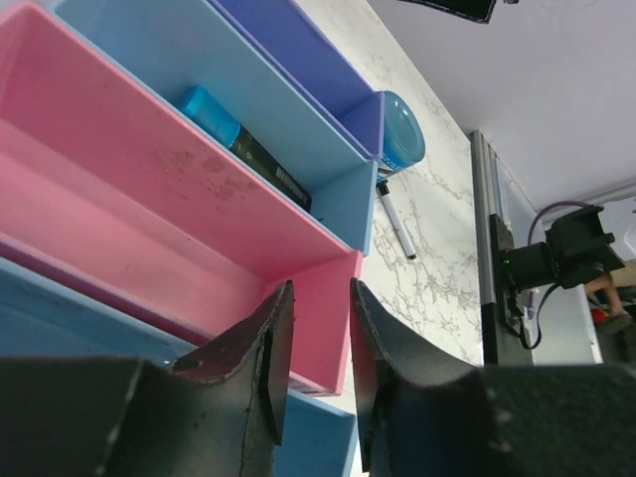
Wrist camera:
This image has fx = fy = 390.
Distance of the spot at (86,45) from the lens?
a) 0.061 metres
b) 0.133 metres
b
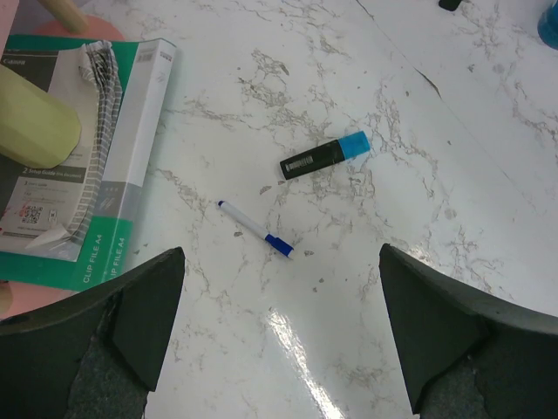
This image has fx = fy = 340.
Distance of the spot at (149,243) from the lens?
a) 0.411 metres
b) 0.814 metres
a
